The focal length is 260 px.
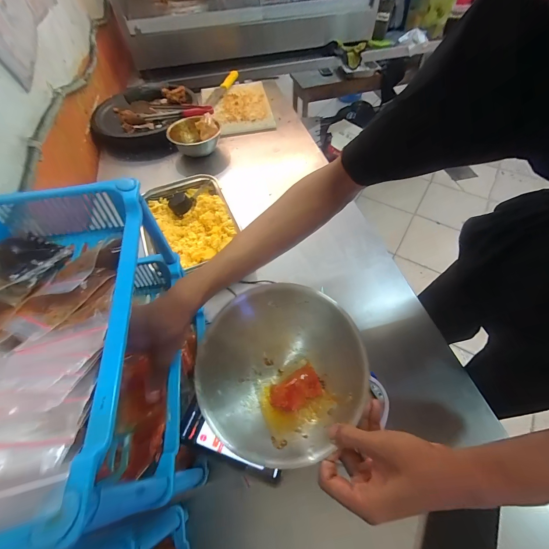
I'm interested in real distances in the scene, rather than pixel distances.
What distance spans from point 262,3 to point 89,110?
808mm

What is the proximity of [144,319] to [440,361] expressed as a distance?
19.53 inches

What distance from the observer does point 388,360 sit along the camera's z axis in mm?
503

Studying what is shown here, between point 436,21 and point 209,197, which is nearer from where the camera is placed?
point 209,197

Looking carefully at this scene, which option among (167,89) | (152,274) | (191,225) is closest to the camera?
(152,274)

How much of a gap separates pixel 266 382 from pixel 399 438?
174 mm

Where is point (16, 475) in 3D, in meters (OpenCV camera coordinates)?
(-0.143, 0.112, 0.149)

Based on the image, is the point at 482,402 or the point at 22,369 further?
the point at 482,402

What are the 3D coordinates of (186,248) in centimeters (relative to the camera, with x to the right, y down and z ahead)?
(-20.6, -6.2, 62.3)

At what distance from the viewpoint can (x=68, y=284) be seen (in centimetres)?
26.2

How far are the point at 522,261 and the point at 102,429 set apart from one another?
0.57 metres

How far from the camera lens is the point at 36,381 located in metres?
0.19

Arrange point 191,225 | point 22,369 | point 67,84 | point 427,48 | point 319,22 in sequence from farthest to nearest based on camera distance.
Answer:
point 427,48 → point 319,22 → point 67,84 → point 191,225 → point 22,369

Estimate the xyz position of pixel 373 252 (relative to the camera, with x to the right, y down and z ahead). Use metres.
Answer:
(0.229, -0.052, 0.611)

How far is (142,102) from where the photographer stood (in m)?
0.90

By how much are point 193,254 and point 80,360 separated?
1.375 feet

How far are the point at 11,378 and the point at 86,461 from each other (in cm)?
9.3

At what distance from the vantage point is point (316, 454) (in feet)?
0.88

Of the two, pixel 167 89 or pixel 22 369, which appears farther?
pixel 167 89

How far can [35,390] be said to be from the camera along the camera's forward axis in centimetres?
18.2

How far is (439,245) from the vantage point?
1444 millimetres

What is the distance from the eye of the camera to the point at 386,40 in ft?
3.96

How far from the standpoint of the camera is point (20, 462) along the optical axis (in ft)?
0.50
